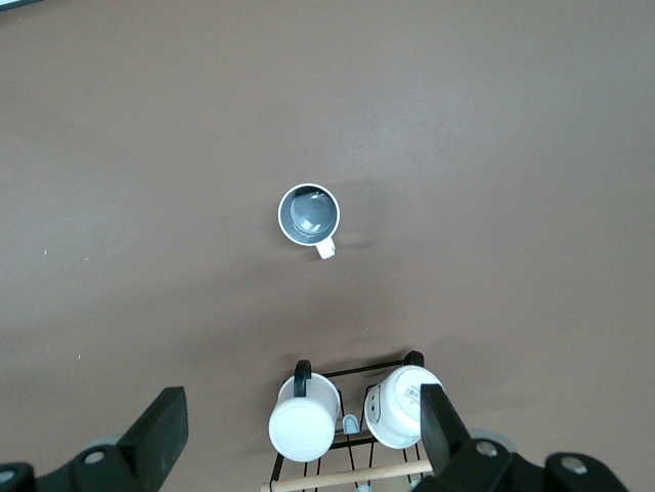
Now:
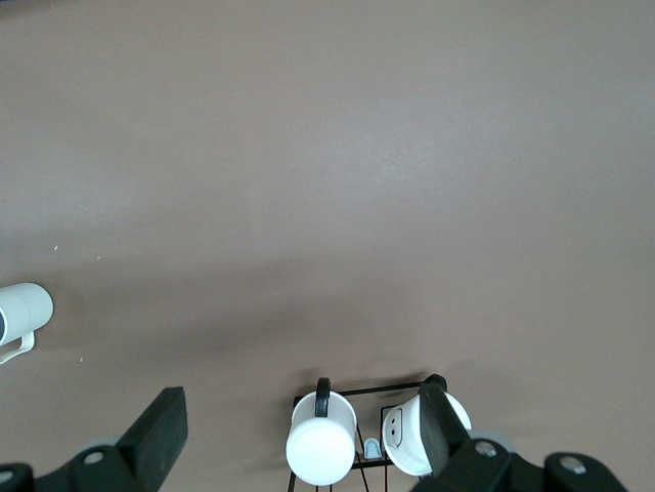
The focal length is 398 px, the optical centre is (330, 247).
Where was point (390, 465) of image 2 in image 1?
[375, 443]
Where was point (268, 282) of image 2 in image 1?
[248, 272]
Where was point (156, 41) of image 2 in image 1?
[122, 46]
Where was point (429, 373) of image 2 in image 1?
[409, 350]
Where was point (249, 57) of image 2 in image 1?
[213, 55]
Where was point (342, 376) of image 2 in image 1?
[327, 359]
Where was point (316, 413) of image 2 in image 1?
[295, 393]
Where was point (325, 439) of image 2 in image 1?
[304, 417]
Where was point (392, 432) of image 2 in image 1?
[372, 408]
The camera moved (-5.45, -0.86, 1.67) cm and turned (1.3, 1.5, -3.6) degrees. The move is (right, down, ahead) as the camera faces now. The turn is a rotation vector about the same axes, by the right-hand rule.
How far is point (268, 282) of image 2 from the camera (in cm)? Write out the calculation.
Match in image 1: (248, 272)
Lens distortion: small
With the camera's turn undone = (248, 272) rotated by (-1.3, -1.5, 3.6) degrees = (235, 276)
Parallax in x = 235 - 268 = -33 px
Pixels from centre = 235 - 330 = -95 px
Depth = (focal length * move right - pixels from centre * move ahead) / parallax = (398 * (-5.45) - (-95) * 1.67) / (-33) = (-2169.1 - (-158.65)) / (-33) = -2010.45 / (-33) = 60.9 cm
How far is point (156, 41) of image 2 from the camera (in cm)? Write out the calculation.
Match in image 1: (122, 46)
Lens distortion: small
With the camera's turn undone = (122, 46) rotated by (-1.3, -1.5, 3.6) degrees = (124, 42)
Parallax in x = 124 - 156 = -32 px
Pixels from centre = 124 - 330 = -206 px
Depth = (focal length * move right - pixels from centre * move ahead) / parallax = (398 * (-5.45) - (-206) * 1.67) / (-32) = (-2169.1 - (-344.02)) / (-32) = -1825.08 / (-32) = 57.0 cm
